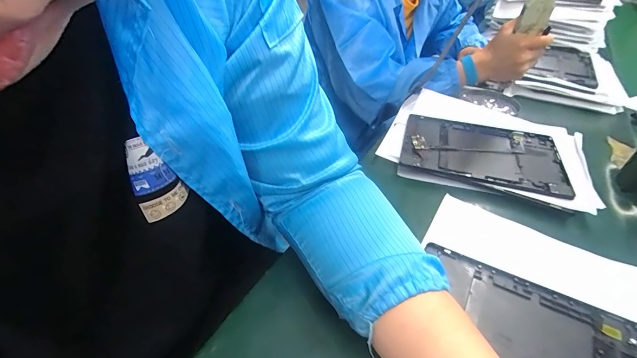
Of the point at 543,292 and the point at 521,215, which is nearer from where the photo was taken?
the point at 543,292

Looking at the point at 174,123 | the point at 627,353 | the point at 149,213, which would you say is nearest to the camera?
the point at 174,123

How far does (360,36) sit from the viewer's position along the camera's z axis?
640 millimetres

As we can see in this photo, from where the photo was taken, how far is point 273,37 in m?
0.272

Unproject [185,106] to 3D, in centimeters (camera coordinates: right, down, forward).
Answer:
(-9.4, -5.1, 23.2)

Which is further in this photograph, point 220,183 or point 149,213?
point 220,183

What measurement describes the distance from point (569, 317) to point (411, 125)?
35.2 centimetres

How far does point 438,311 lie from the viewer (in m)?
0.250

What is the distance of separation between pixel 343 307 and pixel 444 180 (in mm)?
263

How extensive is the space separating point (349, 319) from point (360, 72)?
0.495 meters

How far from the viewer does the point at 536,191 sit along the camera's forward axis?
1.448 feet

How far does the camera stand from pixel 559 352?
29.6 cm

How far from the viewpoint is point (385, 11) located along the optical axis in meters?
0.643

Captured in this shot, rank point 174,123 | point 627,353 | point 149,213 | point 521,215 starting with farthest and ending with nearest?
point 521,215
point 627,353
point 149,213
point 174,123

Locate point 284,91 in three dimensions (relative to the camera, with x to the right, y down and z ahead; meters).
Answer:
(-0.031, -0.078, 0.294)

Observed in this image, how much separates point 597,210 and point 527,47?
28.9cm

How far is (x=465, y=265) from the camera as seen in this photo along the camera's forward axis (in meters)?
0.366

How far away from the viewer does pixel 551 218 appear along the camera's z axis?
41.8 cm

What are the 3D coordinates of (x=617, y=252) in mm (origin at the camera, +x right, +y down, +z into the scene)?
(350, 86, 376)

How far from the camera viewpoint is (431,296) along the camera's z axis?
0.853ft

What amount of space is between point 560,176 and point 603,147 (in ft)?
0.627

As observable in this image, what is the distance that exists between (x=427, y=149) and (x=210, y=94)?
0.368 meters

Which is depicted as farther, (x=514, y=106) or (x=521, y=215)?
(x=514, y=106)
